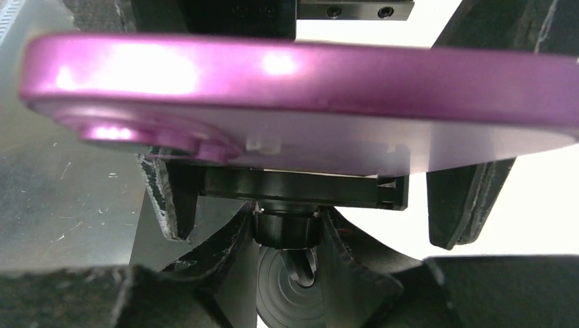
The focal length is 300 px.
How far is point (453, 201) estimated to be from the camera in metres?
0.097

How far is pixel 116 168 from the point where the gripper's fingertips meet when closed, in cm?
31.8

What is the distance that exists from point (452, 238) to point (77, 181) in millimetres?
428

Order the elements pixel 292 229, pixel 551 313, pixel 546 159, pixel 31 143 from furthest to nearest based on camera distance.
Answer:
1. pixel 31 143
2. pixel 546 159
3. pixel 292 229
4. pixel 551 313

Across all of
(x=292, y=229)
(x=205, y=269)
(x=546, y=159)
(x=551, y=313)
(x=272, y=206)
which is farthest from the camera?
(x=546, y=159)

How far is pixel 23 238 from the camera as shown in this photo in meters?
0.351

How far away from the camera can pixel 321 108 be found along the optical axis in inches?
1.78

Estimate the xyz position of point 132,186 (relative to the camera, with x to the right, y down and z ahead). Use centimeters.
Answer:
(-19.5, 2.5, 36.3)

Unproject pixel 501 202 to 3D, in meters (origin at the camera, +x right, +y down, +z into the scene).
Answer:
(0.224, 0.038, 0.309)

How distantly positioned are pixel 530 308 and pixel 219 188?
10.2 centimetres

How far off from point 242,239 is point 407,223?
249 millimetres

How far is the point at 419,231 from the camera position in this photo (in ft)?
0.997

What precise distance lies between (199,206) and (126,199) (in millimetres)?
95

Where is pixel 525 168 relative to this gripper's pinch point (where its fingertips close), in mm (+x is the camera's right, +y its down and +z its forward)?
(260, -16, 172)

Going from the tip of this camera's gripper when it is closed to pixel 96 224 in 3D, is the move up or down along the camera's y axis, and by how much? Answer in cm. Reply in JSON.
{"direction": "down", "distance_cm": 5.1}

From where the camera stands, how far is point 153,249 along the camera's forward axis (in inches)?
12.86

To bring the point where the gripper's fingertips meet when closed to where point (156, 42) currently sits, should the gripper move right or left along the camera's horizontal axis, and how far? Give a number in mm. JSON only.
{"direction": "left", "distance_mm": 19}

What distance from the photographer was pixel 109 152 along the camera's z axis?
15.25 inches

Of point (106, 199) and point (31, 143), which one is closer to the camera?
point (106, 199)

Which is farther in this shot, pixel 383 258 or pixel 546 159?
pixel 546 159

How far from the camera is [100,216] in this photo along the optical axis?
352 millimetres

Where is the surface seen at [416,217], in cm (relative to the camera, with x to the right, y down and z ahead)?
(13.3, 5.4, 31.0)

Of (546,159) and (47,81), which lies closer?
(47,81)

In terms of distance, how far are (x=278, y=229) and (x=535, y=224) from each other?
32.1 centimetres

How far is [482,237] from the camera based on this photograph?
0.297 metres

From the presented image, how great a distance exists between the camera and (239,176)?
0.118 metres

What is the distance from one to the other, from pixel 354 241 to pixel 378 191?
3.5cm
